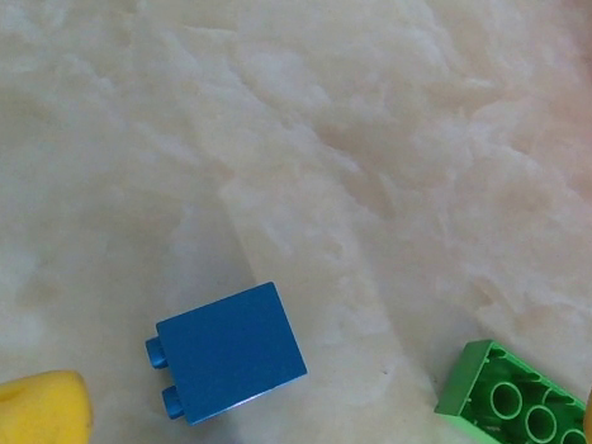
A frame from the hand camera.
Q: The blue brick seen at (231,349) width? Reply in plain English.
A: The real-world width of the blue brick seen at (231,349) is close to 3.8 centimetres.
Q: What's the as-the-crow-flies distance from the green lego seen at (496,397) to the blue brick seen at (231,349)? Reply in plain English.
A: The Euclidean distance from the green lego seen at (496,397) to the blue brick seen at (231,349) measures 10.4 centimetres.
